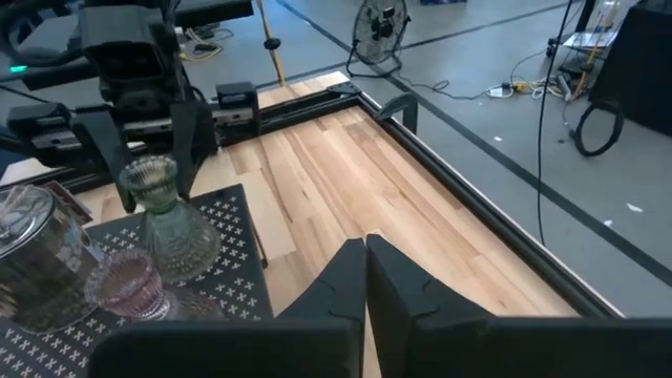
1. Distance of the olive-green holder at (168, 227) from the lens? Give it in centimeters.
25.1 centimeters
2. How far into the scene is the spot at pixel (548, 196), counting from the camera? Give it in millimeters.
1641 millimeters
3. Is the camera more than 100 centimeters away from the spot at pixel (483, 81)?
Yes
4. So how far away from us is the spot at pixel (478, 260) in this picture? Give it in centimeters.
44.0 centimeters
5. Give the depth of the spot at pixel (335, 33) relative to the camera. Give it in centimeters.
363.1 centimeters
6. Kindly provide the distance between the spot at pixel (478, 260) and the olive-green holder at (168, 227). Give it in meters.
0.369 meters
